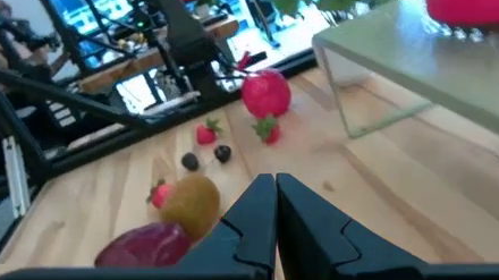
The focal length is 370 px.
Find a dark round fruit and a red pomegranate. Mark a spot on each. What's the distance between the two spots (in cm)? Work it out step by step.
Dark round fruit: pixel (188, 160), depth ≈ 53.4 cm
Red pomegranate: pixel (264, 88), depth ≈ 57.2 cm
Gap in the image plane ≈ 15.4 cm
Depth gap = 57.2 - 53.4 = 3.8 cm
Distance = sqrt(gap in the image plane^2 + depth gap^2) = sqrt(15.4^2 + 3.8^2) = 15.9 cm
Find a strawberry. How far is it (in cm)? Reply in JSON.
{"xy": [267, 128], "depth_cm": 51.4}
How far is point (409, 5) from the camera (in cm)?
37.7
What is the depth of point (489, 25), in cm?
24.0
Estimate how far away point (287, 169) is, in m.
0.447
